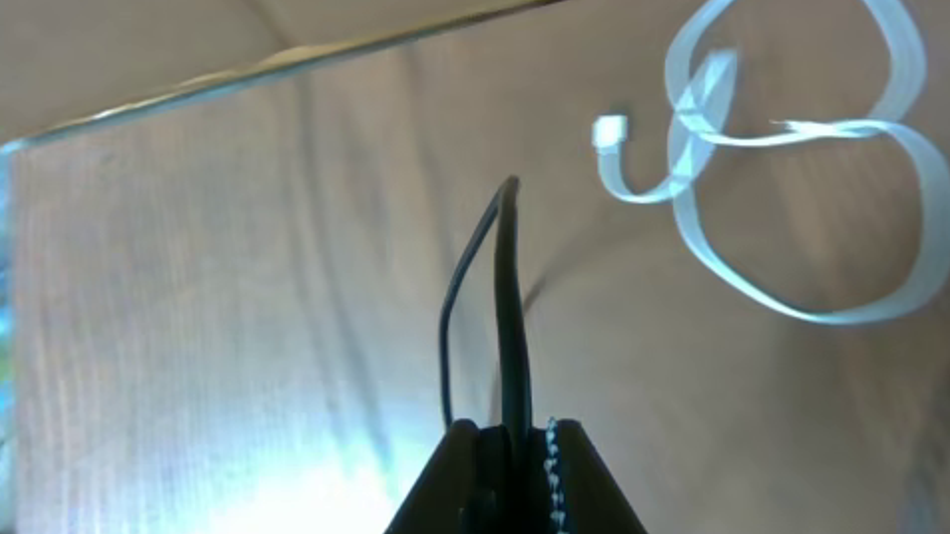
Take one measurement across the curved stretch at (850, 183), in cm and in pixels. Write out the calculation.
Physical size ~ 19.8 cm
Endpoints: (683, 29), (949, 274)
Size in the image = sqrt((949 - 683)**2 + (274 - 29)**2) = 362 px
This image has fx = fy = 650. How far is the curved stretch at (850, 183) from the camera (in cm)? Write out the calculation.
Distance from the camera = focal length * physical size / size in the image = 650 * 19.8 / 362 = 35.6 cm
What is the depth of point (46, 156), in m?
0.403
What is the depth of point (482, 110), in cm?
38.4
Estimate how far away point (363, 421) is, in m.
0.341
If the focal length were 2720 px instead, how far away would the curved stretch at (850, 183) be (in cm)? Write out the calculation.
Distance from the camera = focal length * physical size / size in the image = 2720 * 19.8 / 362 = 148.8 cm
